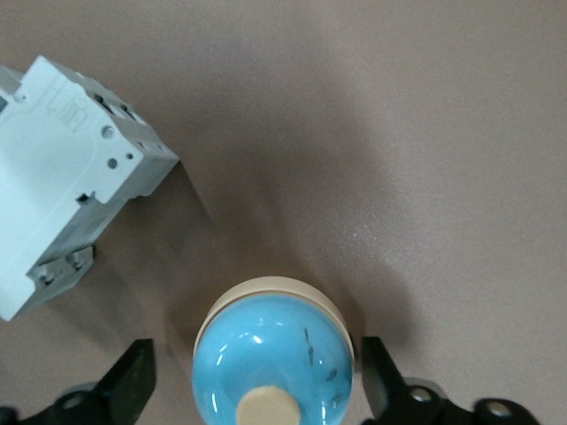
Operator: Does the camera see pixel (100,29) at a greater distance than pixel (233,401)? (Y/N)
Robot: Y
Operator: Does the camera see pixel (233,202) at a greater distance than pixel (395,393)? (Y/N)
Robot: Y
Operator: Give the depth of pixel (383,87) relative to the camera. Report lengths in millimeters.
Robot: 136 mm
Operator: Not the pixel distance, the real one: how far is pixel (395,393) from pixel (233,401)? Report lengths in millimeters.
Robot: 51 mm
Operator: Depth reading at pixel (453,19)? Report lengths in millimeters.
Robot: 132 mm
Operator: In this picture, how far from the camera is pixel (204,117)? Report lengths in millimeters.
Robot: 139 mm
